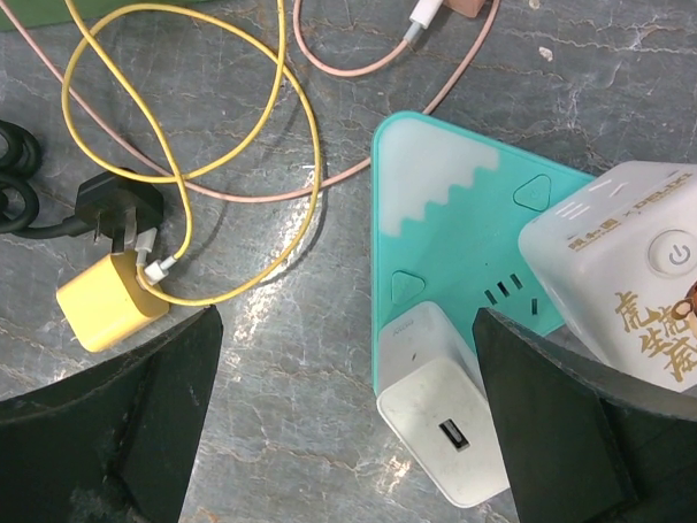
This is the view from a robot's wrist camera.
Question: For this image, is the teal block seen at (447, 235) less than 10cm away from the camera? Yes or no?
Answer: No

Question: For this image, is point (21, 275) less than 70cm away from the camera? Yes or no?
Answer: Yes

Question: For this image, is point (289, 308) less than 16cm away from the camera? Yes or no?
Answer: No

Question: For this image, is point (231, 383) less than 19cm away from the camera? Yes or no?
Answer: No

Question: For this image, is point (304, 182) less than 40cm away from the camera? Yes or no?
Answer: Yes

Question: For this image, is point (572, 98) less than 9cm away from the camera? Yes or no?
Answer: No

